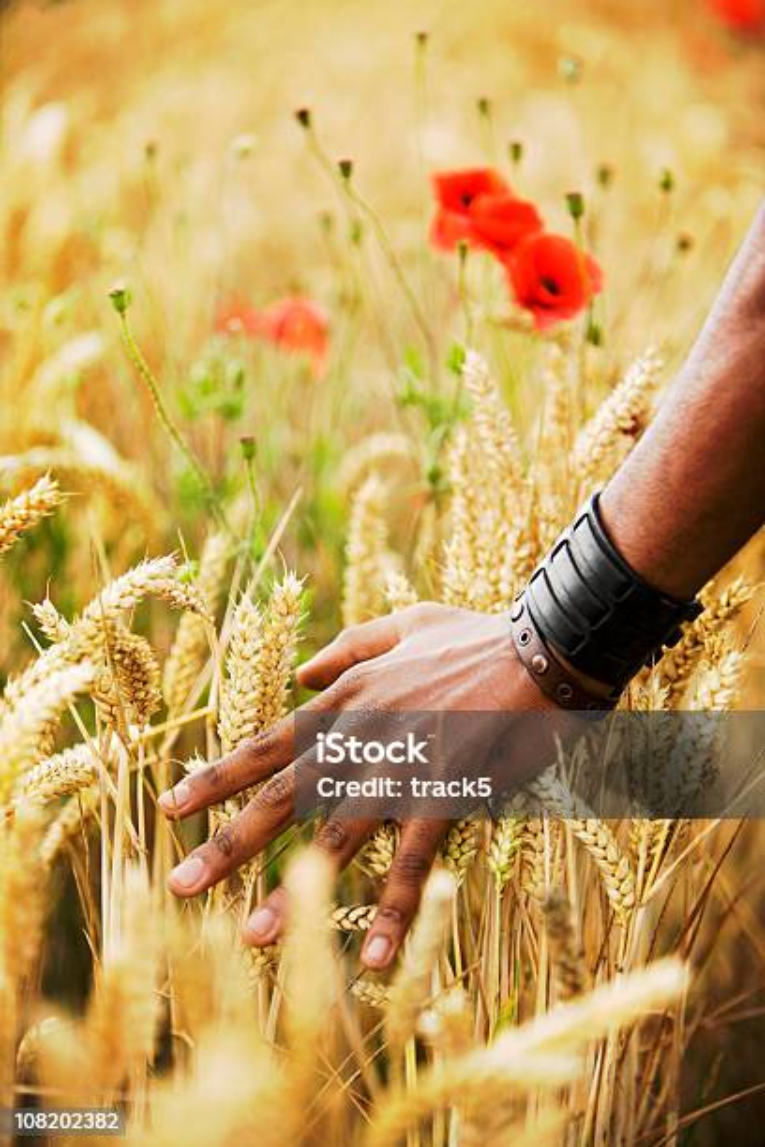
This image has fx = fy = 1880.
The red poppy flower near x=479, y=210: how wide?

Best guess: 64 mm.

In this picture, how far from the camera is the black leather cuff bracelet near x=600, y=606?

Close to 801 mm.

From where this photo was taken, how far away is the red poppy flower near x=479, y=210?

1075 mm or so.

